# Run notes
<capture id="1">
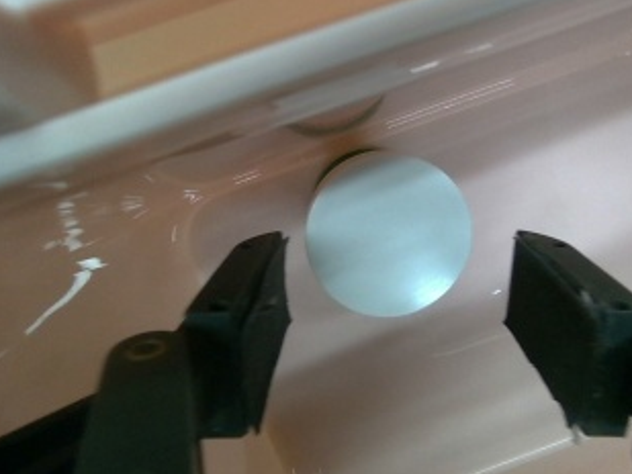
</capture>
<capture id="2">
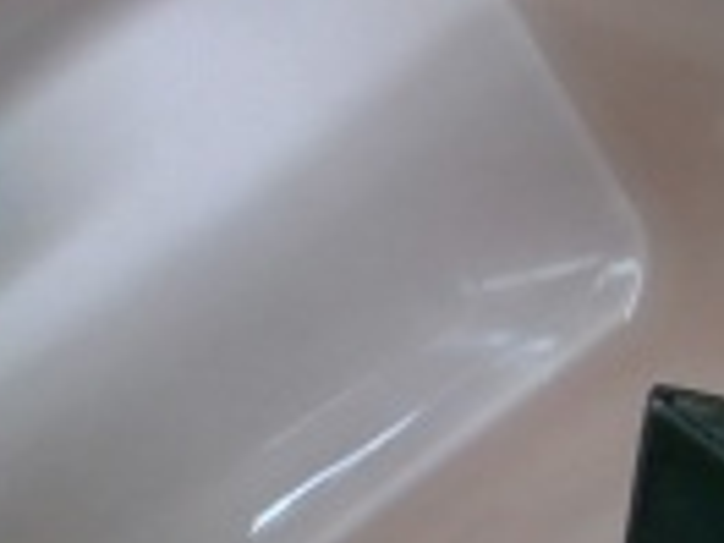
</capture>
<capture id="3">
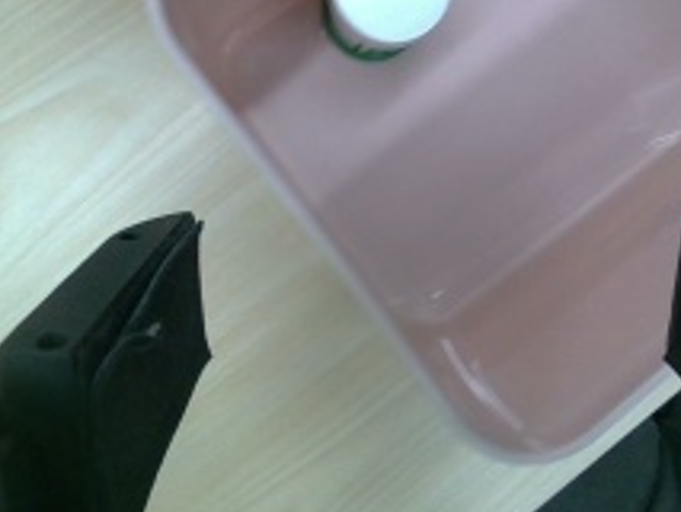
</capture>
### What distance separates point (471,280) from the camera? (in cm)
29.5 centimeters

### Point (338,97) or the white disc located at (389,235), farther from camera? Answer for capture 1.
Point (338,97)

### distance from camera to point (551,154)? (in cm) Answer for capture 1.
15.5 centimeters

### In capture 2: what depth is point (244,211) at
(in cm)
26.4 centimeters

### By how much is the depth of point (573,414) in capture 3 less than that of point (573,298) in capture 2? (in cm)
11.3 centimeters

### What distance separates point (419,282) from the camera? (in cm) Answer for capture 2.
28.0 centimeters

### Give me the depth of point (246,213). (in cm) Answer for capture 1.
15.9 centimeters

